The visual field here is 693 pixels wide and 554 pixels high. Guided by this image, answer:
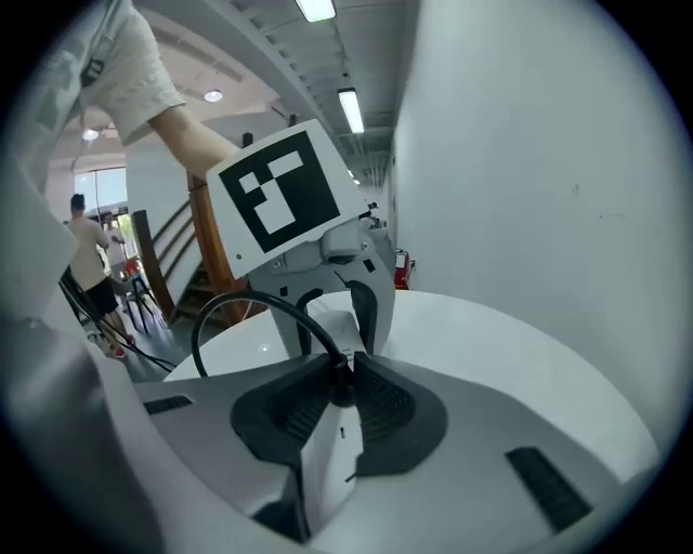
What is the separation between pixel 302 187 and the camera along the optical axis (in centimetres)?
8.1

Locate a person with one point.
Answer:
[90,259]

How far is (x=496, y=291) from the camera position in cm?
36.9

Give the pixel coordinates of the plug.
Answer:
[341, 394]

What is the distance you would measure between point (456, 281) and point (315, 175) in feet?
2.471

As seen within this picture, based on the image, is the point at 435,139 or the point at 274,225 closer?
the point at 274,225

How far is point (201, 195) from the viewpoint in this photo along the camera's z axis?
2.073 ft

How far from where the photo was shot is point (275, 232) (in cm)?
8.5

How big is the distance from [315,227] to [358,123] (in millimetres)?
2836

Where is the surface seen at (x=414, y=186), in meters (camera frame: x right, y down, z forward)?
(0.613, -0.811, 1.331)

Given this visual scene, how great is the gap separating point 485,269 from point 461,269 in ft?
0.556

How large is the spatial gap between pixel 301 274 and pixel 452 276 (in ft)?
2.527

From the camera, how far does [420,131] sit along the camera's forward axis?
2.966ft

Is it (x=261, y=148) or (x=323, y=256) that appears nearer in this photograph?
(x=261, y=148)

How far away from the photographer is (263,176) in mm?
75

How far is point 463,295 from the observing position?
571 mm

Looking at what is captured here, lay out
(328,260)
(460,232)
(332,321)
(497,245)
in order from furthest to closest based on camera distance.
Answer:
(460,232) → (497,245) → (332,321) → (328,260)

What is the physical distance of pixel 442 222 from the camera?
2.580 ft

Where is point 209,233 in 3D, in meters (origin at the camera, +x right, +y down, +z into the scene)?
(-0.733, -0.225, 0.711)
